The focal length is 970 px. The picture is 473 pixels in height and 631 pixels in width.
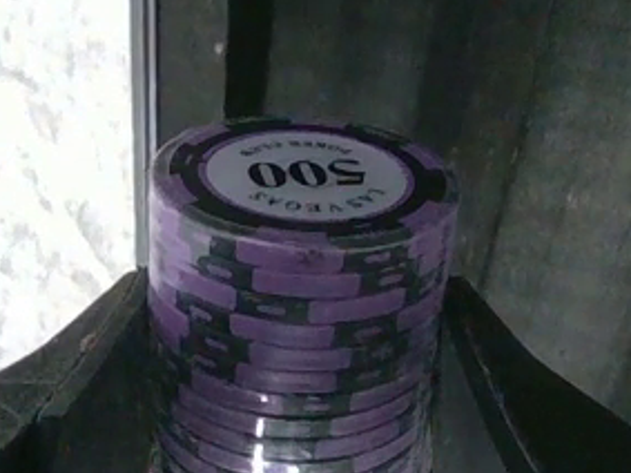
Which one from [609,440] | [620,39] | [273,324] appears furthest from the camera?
[620,39]

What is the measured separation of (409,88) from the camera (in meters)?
0.171

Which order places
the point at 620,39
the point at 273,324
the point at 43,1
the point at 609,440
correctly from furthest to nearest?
the point at 43,1 > the point at 620,39 > the point at 273,324 > the point at 609,440

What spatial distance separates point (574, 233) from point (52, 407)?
0.405 ft

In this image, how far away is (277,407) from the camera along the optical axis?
0.119 metres

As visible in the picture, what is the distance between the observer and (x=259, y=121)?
0.440 feet

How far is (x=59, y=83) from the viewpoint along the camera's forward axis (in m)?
0.246

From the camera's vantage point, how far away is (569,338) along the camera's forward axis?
20.5cm

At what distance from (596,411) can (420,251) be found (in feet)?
0.106

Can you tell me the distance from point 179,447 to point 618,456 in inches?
2.51

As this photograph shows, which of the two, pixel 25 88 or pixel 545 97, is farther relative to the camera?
pixel 25 88

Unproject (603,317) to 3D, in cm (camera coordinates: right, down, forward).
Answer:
(5.9, 1.7, 19.9)

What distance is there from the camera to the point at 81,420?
9.4cm

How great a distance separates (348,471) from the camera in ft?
0.409

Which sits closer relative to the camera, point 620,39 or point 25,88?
point 620,39

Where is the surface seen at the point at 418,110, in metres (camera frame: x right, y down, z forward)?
(0.019, -0.023, 0.173)

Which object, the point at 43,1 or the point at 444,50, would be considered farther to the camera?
the point at 43,1

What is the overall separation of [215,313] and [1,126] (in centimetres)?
16.7

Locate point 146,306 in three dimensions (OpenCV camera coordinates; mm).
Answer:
(-22, 9, 127)

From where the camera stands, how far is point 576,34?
0.164 m

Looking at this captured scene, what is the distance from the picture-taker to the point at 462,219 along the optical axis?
0.559 feet

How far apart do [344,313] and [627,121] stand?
0.271 feet

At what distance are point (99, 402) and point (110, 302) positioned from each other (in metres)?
0.029
